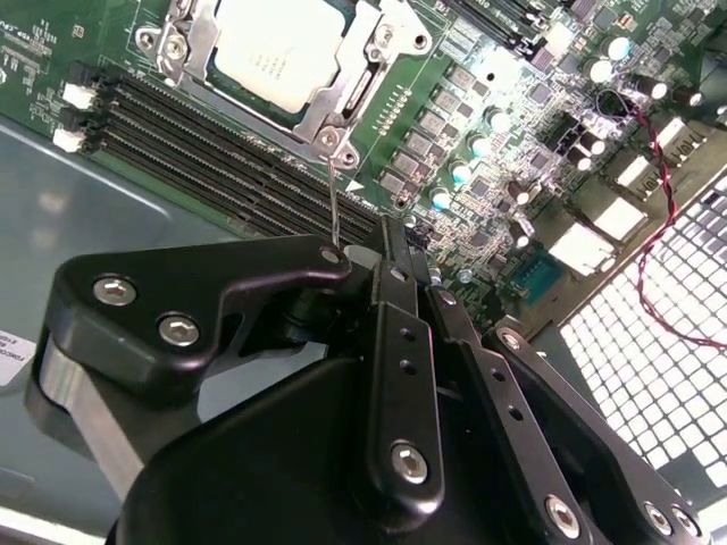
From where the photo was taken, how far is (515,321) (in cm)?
21.6

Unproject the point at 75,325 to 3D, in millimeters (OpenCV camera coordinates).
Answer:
(-42, 8, 65)

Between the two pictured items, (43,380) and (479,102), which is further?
(479,102)

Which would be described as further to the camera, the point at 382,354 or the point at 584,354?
the point at 584,354

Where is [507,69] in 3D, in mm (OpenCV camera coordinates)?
(59, -81, 181)

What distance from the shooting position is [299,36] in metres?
0.170

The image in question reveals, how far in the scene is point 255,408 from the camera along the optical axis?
0.228 ft

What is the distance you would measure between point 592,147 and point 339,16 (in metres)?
0.114

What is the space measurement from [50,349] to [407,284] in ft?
0.256

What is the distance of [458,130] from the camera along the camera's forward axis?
0.193 meters

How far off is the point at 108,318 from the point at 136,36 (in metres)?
0.160

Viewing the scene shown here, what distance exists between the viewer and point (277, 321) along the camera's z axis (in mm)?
106

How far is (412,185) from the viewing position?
20.7cm

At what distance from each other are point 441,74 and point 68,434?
173 mm

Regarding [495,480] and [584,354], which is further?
[584,354]

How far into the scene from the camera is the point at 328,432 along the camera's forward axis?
7.1cm

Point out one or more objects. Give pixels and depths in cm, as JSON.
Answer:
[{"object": "green board", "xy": [454, 68], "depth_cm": 17.7}, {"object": "thin locking lever", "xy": [332, 193], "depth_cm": 20.7}, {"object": "cpu cover", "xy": [342, 108], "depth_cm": 18.6}]

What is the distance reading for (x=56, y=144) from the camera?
0.603ft
